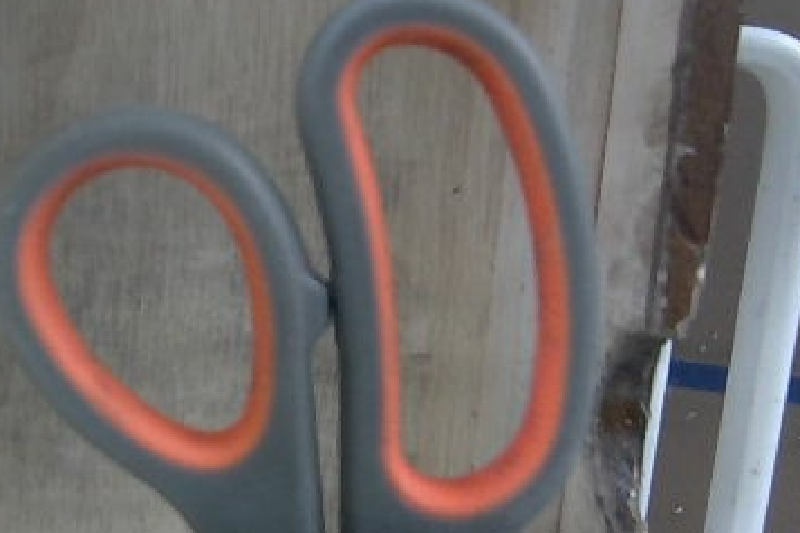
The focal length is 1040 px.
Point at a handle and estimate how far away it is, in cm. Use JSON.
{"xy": [417, 525], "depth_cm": 13.6}
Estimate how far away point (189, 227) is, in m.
0.247
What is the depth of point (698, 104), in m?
0.183
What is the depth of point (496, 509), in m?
0.138
